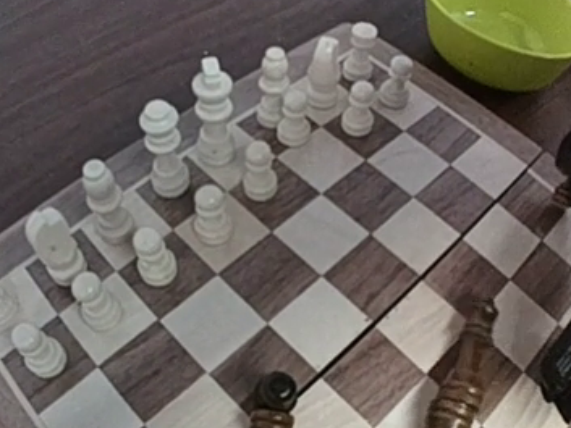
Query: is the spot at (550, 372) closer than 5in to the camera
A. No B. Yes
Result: A. No
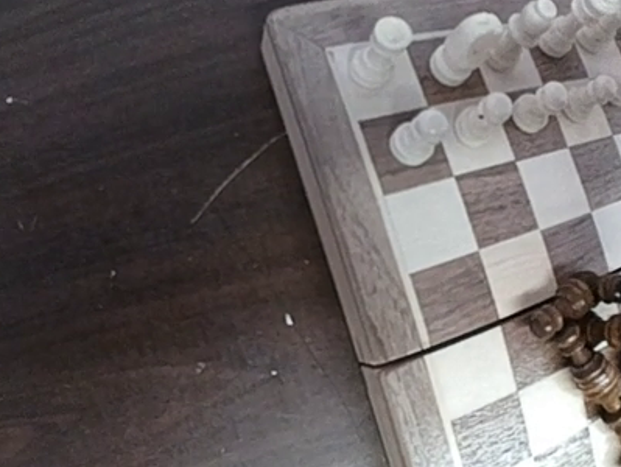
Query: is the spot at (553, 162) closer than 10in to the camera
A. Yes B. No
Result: A. Yes
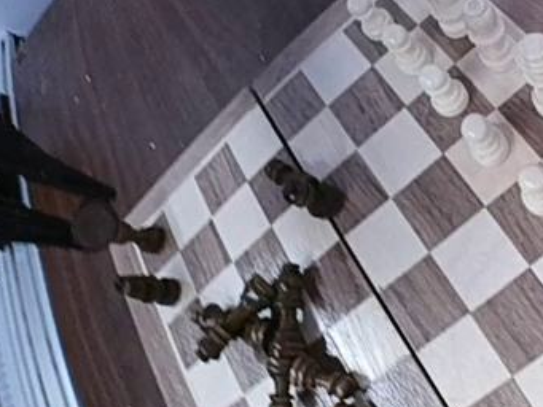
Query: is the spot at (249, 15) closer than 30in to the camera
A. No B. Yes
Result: B. Yes
